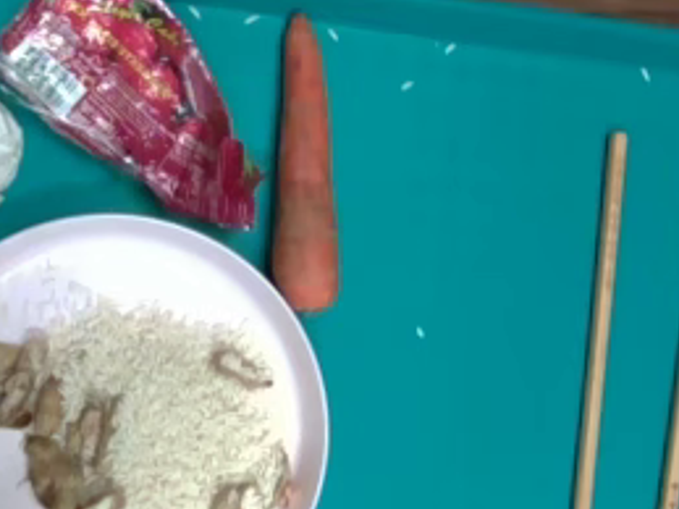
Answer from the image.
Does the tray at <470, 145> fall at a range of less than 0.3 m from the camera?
No

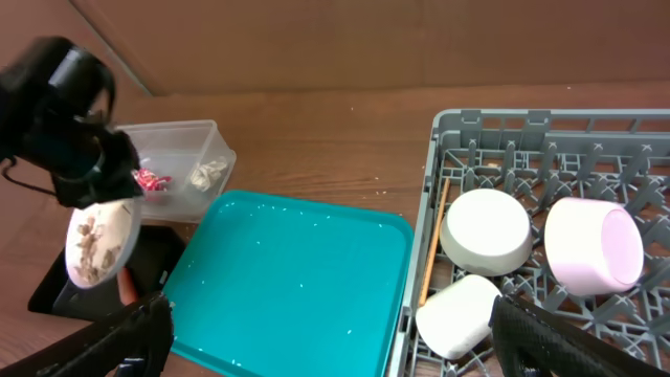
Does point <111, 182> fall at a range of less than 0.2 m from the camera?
No

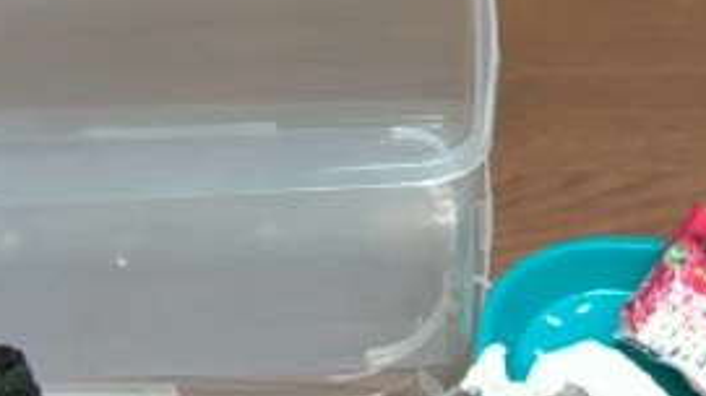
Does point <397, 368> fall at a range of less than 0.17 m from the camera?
No

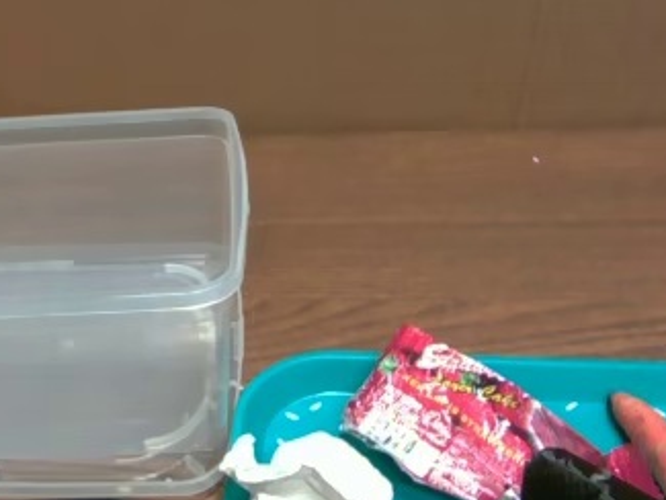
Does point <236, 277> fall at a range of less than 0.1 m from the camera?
No

